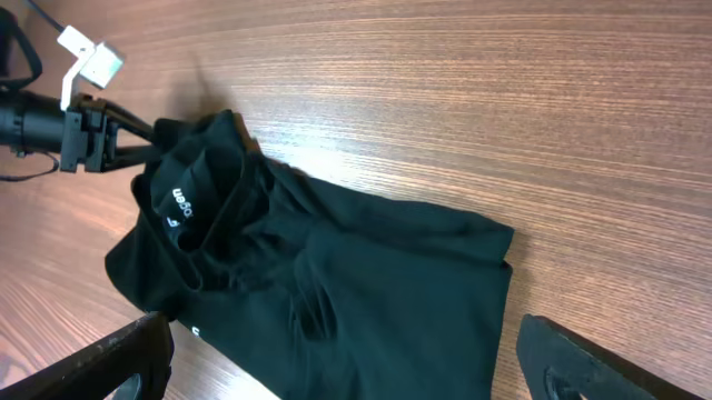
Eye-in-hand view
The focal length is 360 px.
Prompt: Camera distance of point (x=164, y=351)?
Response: 9.0 centimeters

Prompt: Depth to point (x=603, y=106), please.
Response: 24.5 centimeters

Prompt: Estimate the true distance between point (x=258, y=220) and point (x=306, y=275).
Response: 6.8 centimeters

